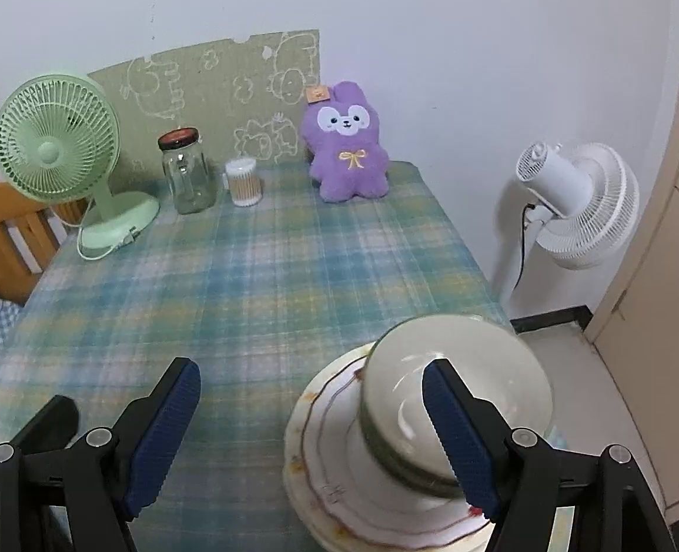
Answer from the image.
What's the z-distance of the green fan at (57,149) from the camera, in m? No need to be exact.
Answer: 0.37 m.
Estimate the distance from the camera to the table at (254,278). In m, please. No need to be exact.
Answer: 0.47 m.
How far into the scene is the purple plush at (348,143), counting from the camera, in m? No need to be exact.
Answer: 0.57 m.
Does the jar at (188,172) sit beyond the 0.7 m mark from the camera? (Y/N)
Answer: N.
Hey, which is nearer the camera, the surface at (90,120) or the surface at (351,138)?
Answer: The surface at (90,120).
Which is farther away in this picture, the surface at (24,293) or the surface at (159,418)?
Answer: The surface at (24,293).
